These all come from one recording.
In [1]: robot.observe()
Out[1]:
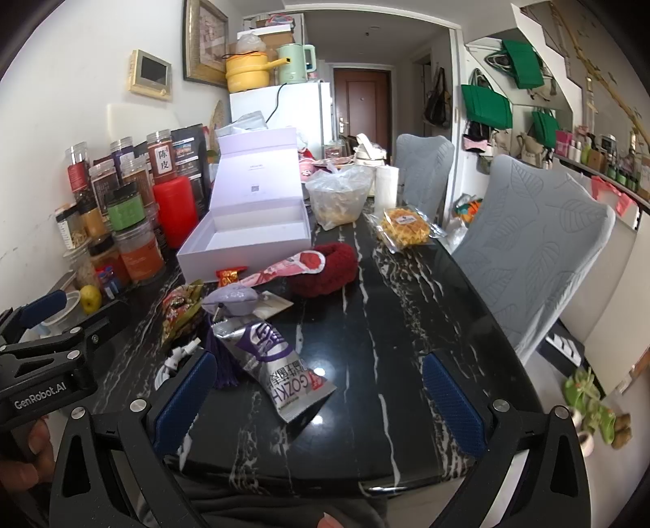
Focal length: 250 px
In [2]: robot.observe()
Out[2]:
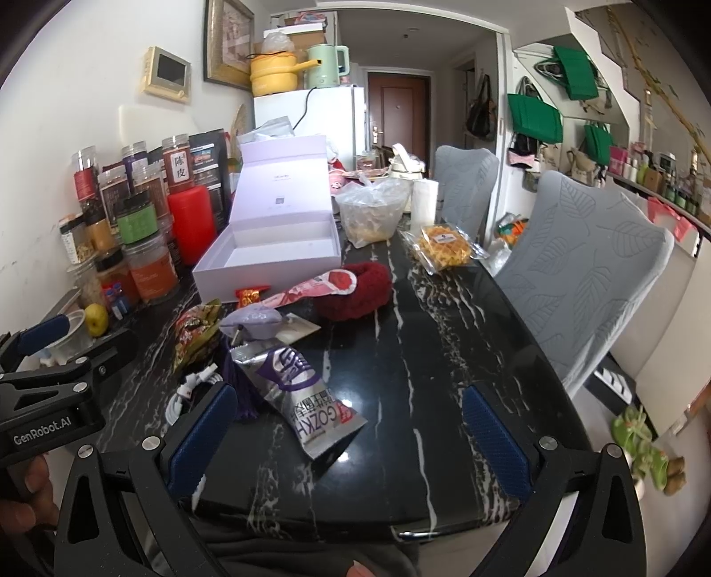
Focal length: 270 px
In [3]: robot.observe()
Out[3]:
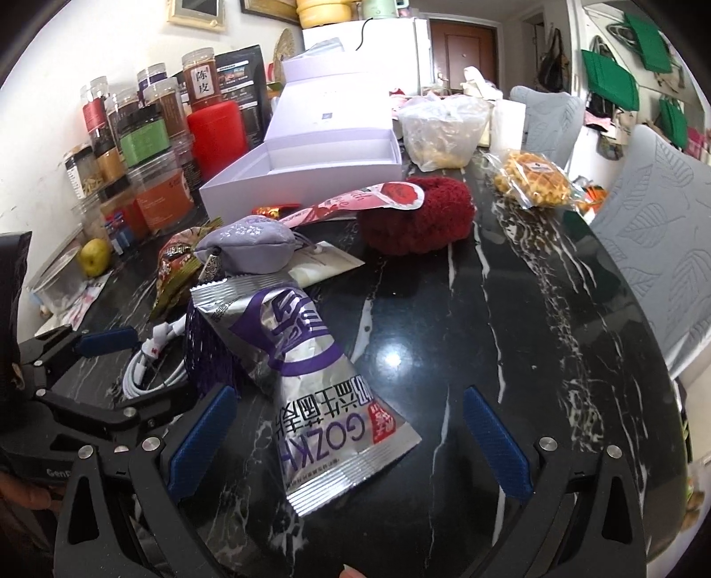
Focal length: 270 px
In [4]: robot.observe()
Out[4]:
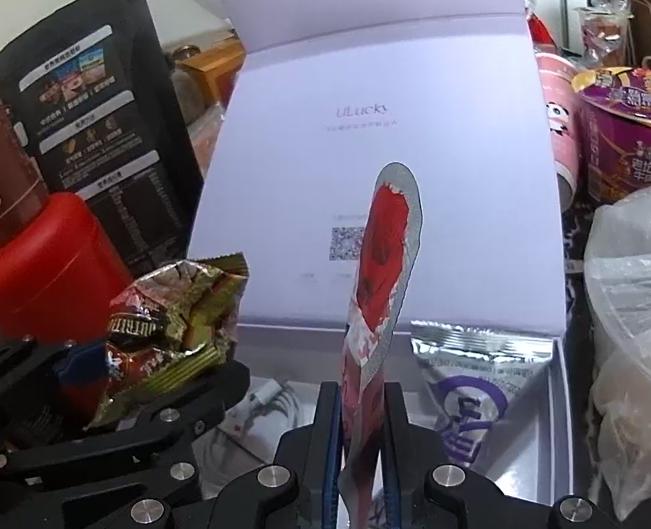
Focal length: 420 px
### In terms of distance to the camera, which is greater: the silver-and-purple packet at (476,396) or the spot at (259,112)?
The spot at (259,112) lies farther out.

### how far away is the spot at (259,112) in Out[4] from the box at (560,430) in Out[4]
Around 0.267 meters, point to point.

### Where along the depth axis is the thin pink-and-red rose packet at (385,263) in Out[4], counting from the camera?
I'd estimate 0.085 meters.

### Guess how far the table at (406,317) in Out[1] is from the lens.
0.305 meters, roughly.

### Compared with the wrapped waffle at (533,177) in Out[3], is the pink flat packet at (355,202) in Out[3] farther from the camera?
No

